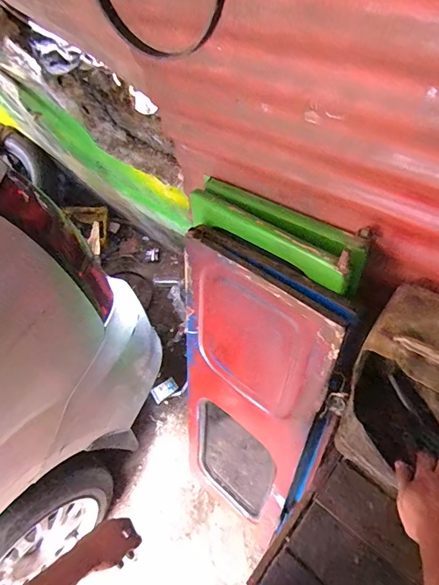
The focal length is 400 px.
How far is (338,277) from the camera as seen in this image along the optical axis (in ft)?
2.105

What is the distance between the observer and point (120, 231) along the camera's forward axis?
209.6 cm

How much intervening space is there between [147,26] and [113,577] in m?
1.588

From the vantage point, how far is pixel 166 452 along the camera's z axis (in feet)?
5.179

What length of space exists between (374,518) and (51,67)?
137.3 cm

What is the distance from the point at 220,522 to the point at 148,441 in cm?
41.0

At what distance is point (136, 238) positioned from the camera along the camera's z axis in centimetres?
208.3

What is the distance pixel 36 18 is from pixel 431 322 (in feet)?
4.041

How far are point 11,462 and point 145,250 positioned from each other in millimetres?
1293

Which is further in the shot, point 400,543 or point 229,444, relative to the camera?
point 229,444

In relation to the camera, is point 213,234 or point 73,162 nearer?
point 213,234

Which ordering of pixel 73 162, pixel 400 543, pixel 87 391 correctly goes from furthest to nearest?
pixel 73 162 > pixel 87 391 > pixel 400 543

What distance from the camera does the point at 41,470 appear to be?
1.034 metres

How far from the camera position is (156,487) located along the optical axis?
1.516 metres

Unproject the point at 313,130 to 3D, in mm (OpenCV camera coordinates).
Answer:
(136, -235, 585)

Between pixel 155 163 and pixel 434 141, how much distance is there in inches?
38.27

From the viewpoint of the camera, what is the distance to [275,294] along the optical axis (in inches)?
26.70

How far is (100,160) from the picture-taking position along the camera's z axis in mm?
1655

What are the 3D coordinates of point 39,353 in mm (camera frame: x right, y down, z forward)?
(-406, 137, 914)

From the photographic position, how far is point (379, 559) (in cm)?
68.4

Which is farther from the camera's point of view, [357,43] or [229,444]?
[229,444]

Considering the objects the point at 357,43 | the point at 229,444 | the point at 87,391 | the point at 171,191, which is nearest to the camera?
the point at 357,43

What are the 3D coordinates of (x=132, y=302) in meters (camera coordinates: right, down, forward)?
(-0.255, 0.028, 1.181)
